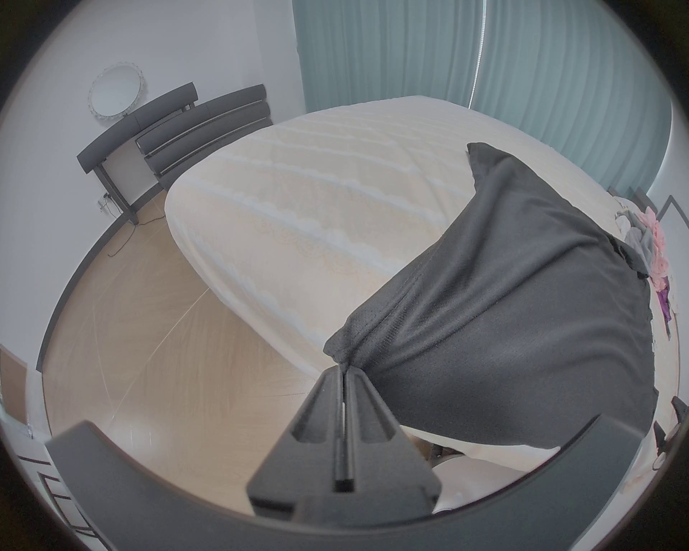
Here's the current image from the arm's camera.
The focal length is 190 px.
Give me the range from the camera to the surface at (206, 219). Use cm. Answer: In camera coordinates, the surface at (206, 219) has a depth of 19.2 centimeters.
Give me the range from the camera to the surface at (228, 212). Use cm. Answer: In camera coordinates, the surface at (228, 212) has a depth of 18.6 centimeters.
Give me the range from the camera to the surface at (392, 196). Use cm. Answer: In camera coordinates, the surface at (392, 196) has a depth of 18.1 centimeters.
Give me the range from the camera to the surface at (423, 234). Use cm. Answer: In camera coordinates, the surface at (423, 234) has a depth of 15.3 centimeters.
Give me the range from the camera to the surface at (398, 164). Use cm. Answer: In camera coordinates, the surface at (398, 164) has a depth of 22.2 centimeters.
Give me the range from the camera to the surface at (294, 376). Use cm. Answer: In camera coordinates, the surface at (294, 376) has a depth of 46.8 centimeters.
